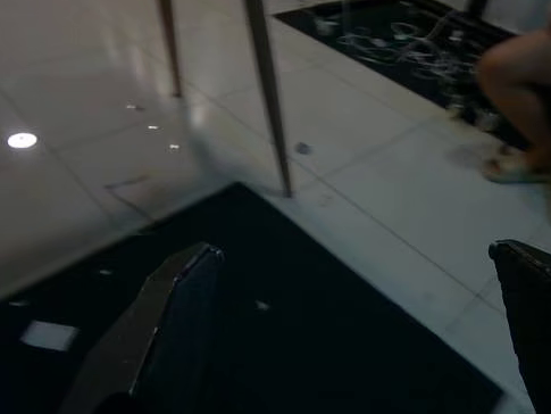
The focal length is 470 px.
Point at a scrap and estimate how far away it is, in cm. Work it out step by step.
Location: (49, 337)
Endpoints: (24, 331), (73, 340)
Size in pixels = √((73 - 24)² + (340 - 331)²) = 50 px
True size ≈ 9.5 cm
Distance = focal length × true size / size in pixels = 470 × 9.5 / 50 = 89.3 cm
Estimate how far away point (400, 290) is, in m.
1.082
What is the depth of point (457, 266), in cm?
117.2
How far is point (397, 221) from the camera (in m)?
1.261
